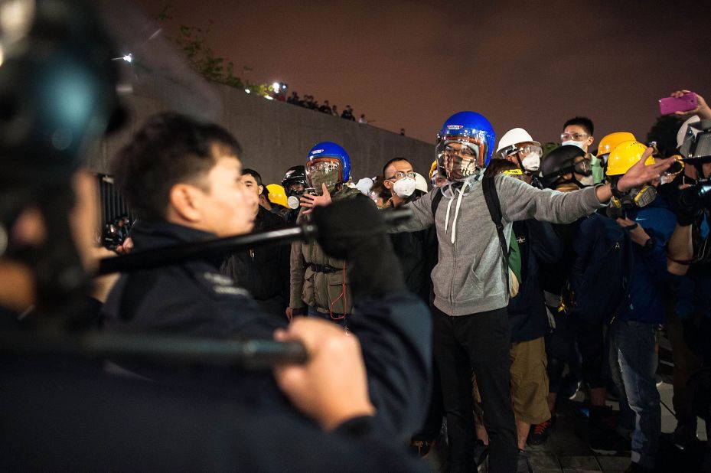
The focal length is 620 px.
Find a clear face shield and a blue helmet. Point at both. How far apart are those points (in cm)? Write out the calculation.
Clear face shield: at (460, 158), depth ≈ 302.3 cm
Blue helmet: at (470, 133), depth ≈ 305.9 cm
Offset in the image plane ≈ 14.0 cm
Depth offset = 305.9 - 302.3 = 3.6 cm
Distance = sqrt(offset in the image plane^2 + depth offset^2) = sqrt(14.0^2 + 3.6^2) = 14.5 cm
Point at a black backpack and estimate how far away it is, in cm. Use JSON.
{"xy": [494, 217], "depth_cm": 284.6}
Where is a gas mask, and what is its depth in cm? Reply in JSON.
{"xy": [635, 197], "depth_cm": 318.6}
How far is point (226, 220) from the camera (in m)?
1.553
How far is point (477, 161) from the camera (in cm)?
305.1
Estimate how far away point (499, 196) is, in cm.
287.2
